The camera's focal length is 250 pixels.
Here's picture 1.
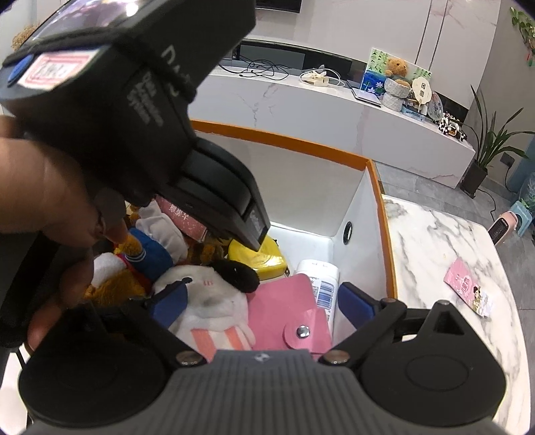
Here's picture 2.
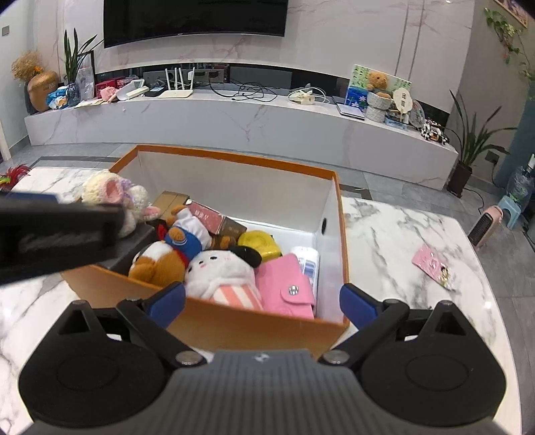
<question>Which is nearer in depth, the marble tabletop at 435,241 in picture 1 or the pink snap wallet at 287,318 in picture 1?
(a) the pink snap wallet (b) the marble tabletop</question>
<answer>a</answer>
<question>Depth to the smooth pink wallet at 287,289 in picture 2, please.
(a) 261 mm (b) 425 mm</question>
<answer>a</answer>
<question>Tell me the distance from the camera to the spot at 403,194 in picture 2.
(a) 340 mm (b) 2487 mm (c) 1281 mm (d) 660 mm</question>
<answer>c</answer>
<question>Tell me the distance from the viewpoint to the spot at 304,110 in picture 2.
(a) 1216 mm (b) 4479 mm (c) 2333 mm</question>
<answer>a</answer>
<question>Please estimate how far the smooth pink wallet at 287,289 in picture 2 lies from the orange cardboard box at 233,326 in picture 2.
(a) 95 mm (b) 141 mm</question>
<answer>a</answer>
